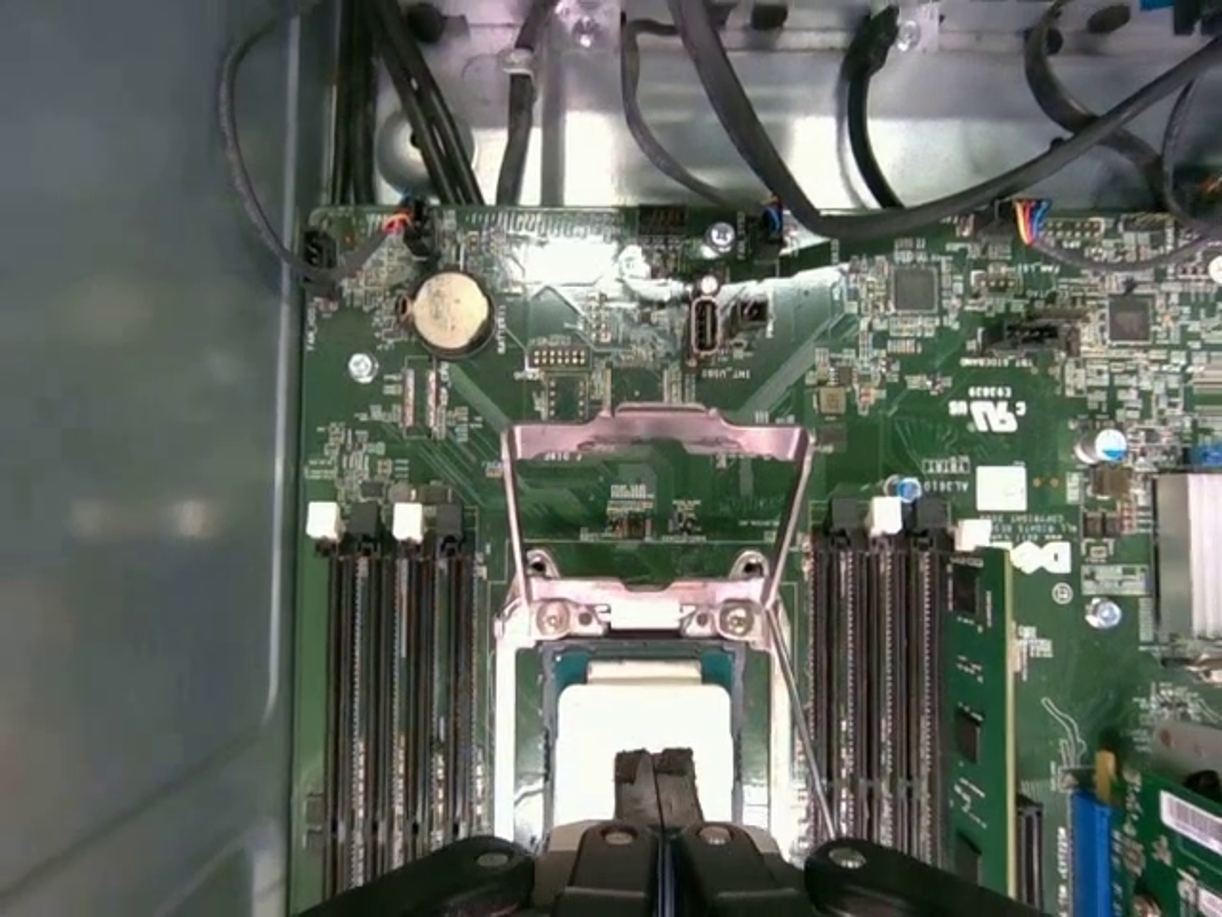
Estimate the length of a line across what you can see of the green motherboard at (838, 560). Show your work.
Physical size: about 22.6 cm
Opposite edges: (301, 559), (1158, 561)
Apparent size = sqrt((1158 - 301)^2 + (561 - 559)^2) = 857 px
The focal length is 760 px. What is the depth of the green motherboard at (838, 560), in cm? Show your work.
Depth = focal length * physical size / apparent size = 760 * 22.6 / 857 = 20.0 cm
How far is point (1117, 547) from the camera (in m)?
0.199
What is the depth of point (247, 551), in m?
0.177
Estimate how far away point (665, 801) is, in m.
0.129
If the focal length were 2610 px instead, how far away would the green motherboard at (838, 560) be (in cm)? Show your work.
Depth = focal length * physical size / apparent size = 2610 * 22.6 / 857 = 68.8 cm
